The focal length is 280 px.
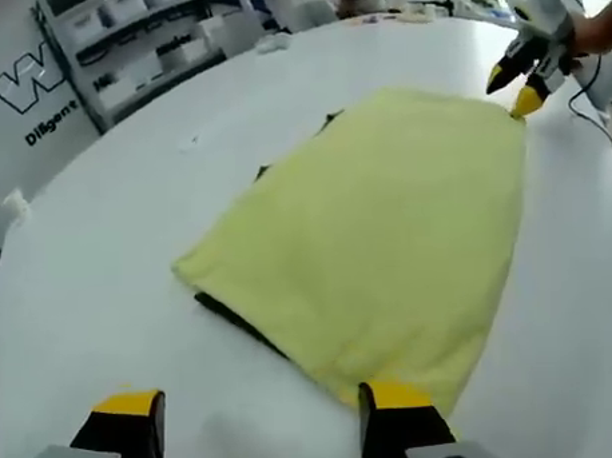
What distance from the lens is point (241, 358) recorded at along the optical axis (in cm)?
14.7

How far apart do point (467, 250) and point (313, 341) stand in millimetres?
114

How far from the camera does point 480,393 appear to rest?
10.6 centimetres

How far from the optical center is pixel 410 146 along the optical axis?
0.252m

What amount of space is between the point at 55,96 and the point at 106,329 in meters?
2.528

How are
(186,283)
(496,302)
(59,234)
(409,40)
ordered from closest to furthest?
(496,302)
(186,283)
(59,234)
(409,40)

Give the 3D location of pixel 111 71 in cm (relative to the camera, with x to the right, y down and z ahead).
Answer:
(-159.1, -144.3, 174.9)

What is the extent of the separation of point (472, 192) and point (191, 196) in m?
0.262

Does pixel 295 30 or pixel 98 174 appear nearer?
pixel 98 174

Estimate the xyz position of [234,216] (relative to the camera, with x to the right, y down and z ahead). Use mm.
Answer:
(-58, -10, 227)

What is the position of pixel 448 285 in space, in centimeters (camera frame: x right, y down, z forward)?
(8.6, 3.1, 15.2)

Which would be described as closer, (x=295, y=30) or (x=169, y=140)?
(x=169, y=140)

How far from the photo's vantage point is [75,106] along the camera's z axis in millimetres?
1614

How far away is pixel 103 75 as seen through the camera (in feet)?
5.609

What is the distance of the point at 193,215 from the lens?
0.829ft

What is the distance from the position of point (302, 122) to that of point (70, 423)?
0.397 meters

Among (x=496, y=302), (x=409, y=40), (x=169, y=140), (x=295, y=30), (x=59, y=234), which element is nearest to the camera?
(x=496, y=302)

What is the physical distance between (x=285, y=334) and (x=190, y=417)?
7.5 centimetres

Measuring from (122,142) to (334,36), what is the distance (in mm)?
773

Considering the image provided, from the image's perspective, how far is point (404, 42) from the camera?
64.1 centimetres

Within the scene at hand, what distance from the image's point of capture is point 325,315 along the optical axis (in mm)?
151

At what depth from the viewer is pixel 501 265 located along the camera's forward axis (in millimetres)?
151

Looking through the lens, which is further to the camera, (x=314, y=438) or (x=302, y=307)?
(x=302, y=307)
